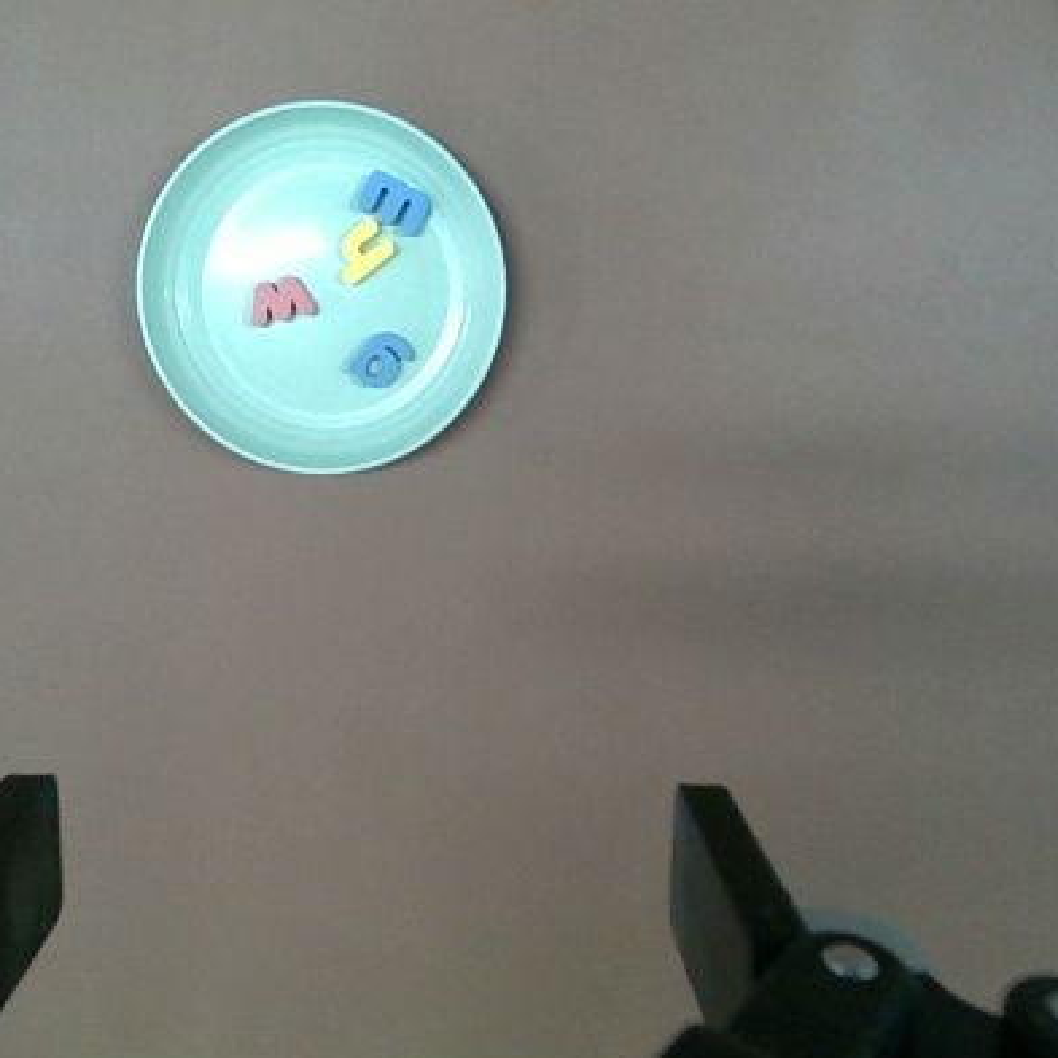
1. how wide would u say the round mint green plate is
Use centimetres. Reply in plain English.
It measures about 19.9 centimetres.
